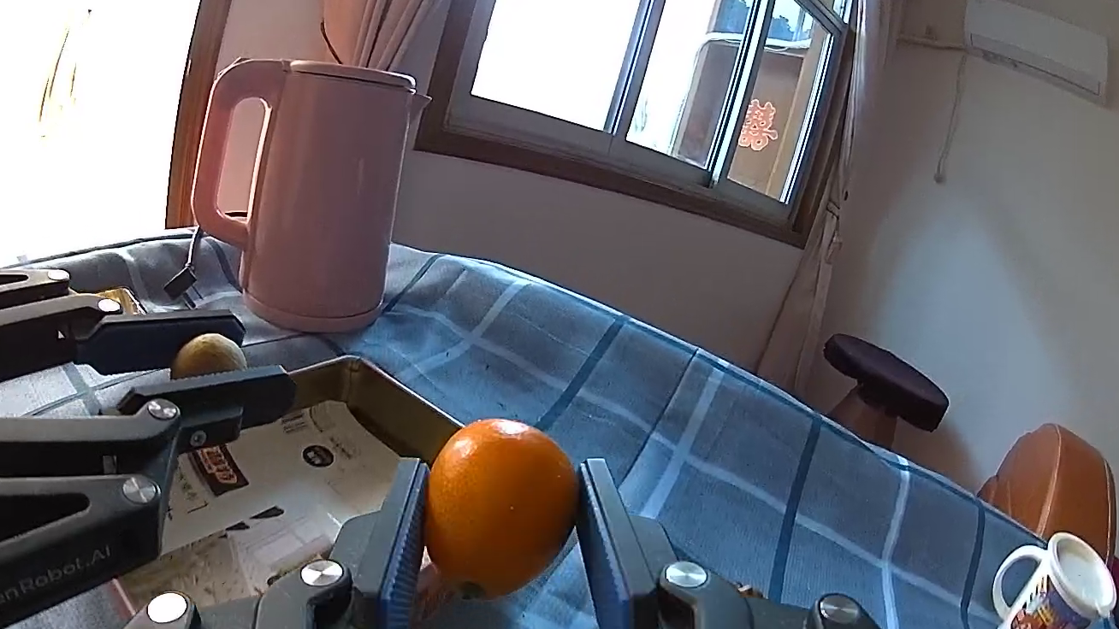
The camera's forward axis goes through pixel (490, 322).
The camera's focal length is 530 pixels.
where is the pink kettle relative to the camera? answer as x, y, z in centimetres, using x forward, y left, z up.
41.8, 15.5, 8.1
